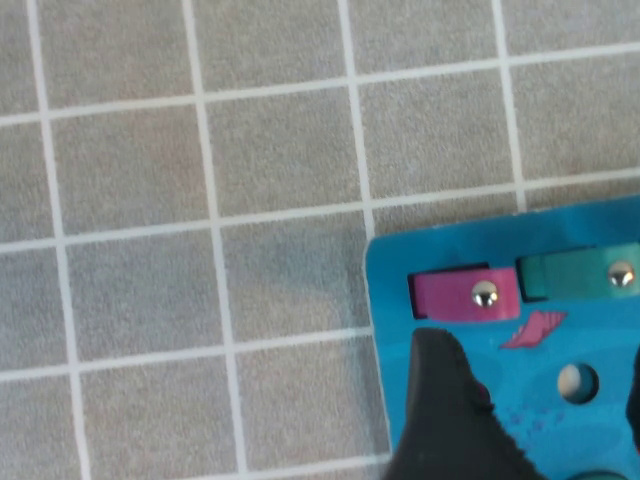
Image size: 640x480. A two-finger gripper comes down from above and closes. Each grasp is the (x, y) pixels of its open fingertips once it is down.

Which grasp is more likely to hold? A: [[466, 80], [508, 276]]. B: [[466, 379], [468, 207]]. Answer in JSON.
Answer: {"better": "B", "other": "finger_hits_object"}

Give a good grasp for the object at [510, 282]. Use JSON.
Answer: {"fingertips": [[451, 232], [463, 354]]}

